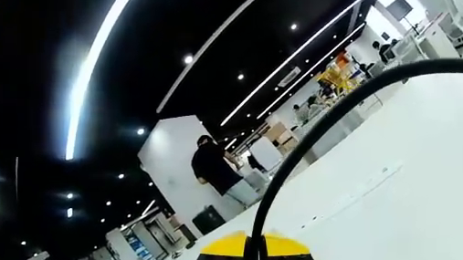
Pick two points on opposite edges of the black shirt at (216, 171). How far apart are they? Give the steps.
Real size ≈ 65.1 cm
Edges: (197, 149), (230, 187)
Apparent size = sqrt((230 - 197)^2 + (187 - 149)^2) = 50 px
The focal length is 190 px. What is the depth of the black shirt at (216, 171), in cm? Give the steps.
Depth = focal length * real size / apparent size = 190 * 65.1 / 50 = 247.4 cm
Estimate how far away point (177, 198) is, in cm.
298.4
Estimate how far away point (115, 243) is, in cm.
488.1
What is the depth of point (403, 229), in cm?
17.7
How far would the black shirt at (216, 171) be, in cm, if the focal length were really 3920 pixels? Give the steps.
Depth = focal length * real size / apparent size = 3920 * 65.1 / 50 = 5103.8 cm
